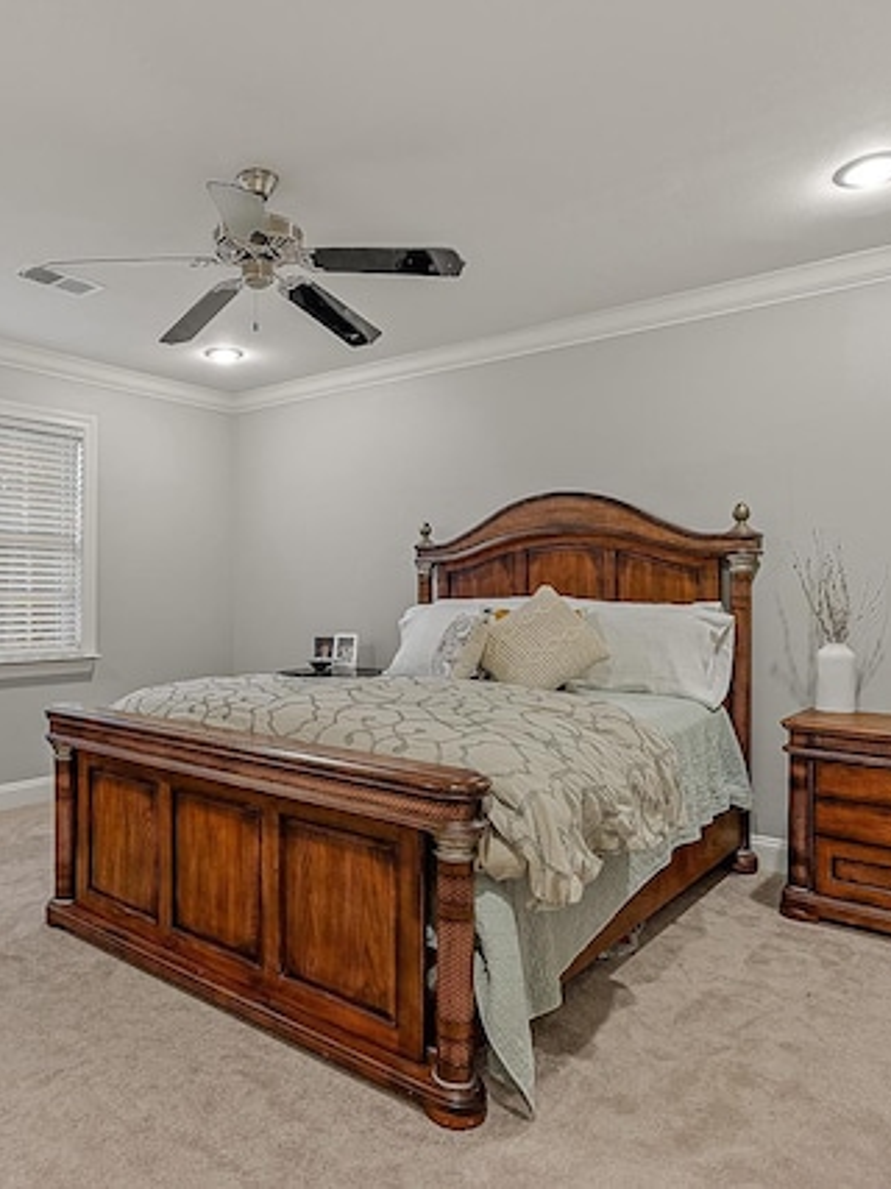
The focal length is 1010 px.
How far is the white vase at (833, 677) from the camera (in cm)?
381.4
